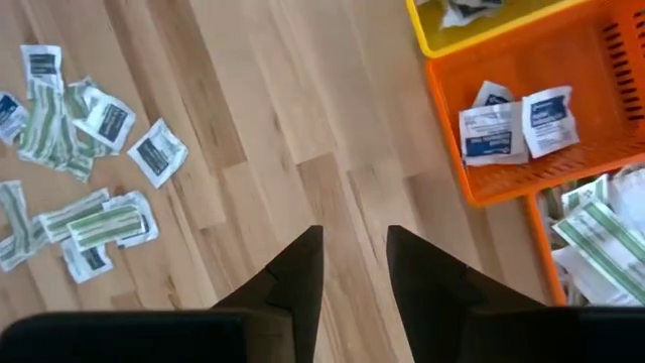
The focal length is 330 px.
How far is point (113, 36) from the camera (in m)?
0.326
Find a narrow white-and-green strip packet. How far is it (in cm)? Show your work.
Position in the image: (113, 225)
Edges: (101, 211), (110, 240)
Apparent span = √((110 - 101)² + (240 - 211)²) = 30 px
True span ≈ 3.3 cm
Depth = focal length · true span / apparent span = 330 · 3.3 / 30 = 36.3 cm
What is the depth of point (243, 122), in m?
0.316
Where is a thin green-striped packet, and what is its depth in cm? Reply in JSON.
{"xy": [592, 230], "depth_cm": 22.9}
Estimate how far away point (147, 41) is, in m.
0.321
